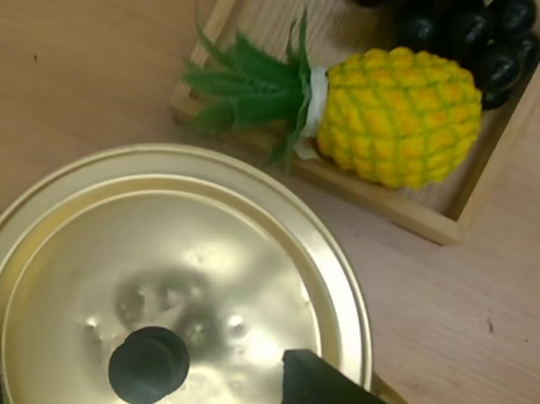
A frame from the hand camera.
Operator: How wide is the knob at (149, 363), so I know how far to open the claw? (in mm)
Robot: about 32 mm
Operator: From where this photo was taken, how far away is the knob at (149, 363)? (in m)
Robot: about 0.172 m
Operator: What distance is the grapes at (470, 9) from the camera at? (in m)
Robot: about 0.212 m
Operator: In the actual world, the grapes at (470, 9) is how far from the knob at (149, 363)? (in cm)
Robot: about 20.2 cm
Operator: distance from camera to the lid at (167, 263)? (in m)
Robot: about 0.199 m
